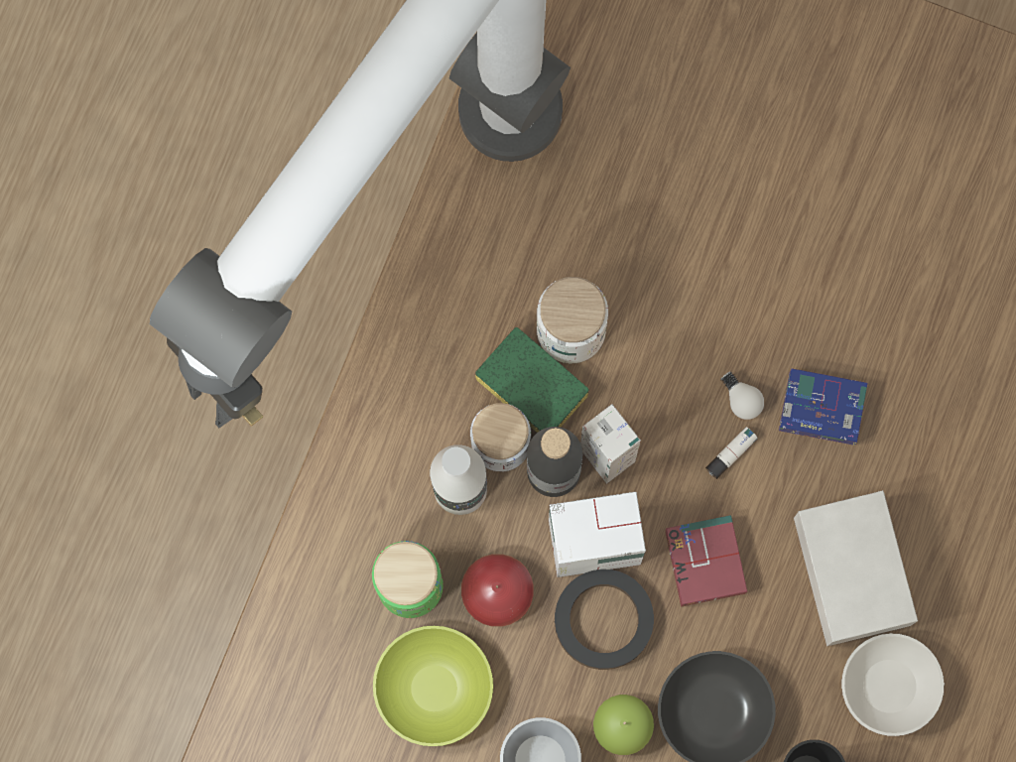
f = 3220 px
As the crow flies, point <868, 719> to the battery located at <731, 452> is 0.33 metres.
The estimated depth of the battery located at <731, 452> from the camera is 3.58 metres.
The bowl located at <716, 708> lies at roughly 3.55 metres from the camera.
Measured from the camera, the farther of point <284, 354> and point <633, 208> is point <284, 354>.
